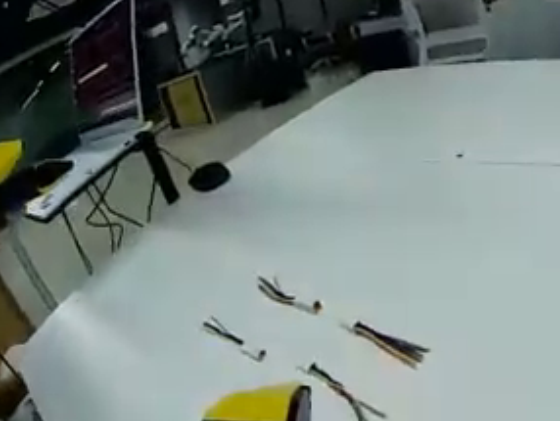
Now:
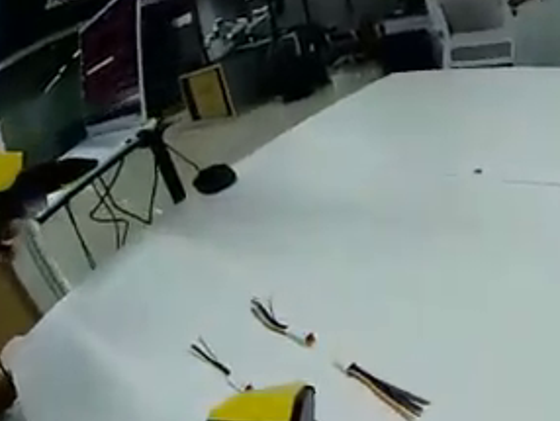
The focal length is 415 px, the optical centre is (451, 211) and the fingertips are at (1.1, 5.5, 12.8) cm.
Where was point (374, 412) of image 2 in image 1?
[380, 363]
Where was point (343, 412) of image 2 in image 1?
[351, 365]
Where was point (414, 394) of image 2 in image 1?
[415, 345]
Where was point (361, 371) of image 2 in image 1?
[366, 328]
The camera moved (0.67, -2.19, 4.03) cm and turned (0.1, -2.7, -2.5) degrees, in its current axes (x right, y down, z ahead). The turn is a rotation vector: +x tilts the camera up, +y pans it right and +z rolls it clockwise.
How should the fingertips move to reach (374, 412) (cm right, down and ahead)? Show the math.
In image 1: (380, 363)
Lens distortion: too large to triangulate
Depth ~ 25.3 cm
Right of the camera ~ -5.2 cm
Down from the camera ~ 13.6 cm
Offset = (right, down, depth) - fingertips = (-5.2, 13.6, 25.3) - (1.1, 5.5, 12.8) = (-6.3, 8.1, 12.5) cm
Between the fingers? no
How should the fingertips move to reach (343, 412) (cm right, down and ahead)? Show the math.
In image 1: (351, 365)
Lens distortion: too large to triangulate
Depth ~ 25.4 cm
Right of the camera ~ -7.4 cm
Down from the camera ~ 13.8 cm
Offset = (right, down, depth) - fingertips = (-7.4, 13.8, 25.4) - (1.1, 5.5, 12.8) = (-8.5, 8.3, 12.6) cm
Between the fingers? no
